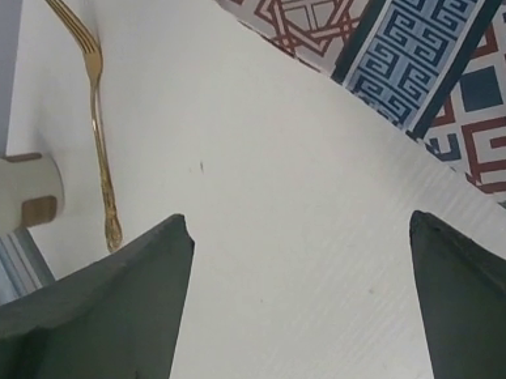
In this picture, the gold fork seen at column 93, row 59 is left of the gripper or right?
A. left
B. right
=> A. left
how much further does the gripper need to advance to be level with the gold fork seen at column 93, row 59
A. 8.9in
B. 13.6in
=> A. 8.9in
